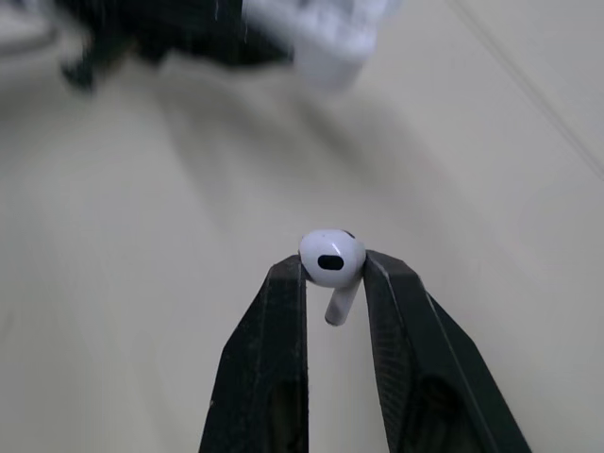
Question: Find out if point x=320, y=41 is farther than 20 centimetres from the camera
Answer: nope

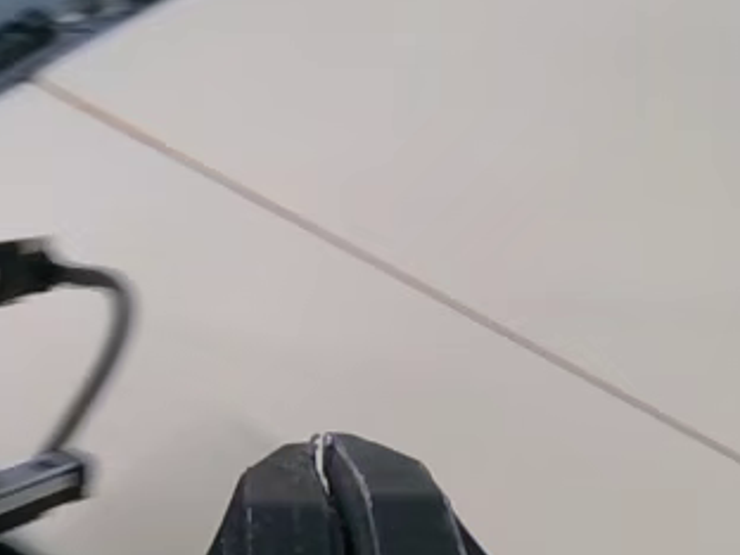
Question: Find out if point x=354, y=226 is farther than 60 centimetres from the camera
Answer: nope

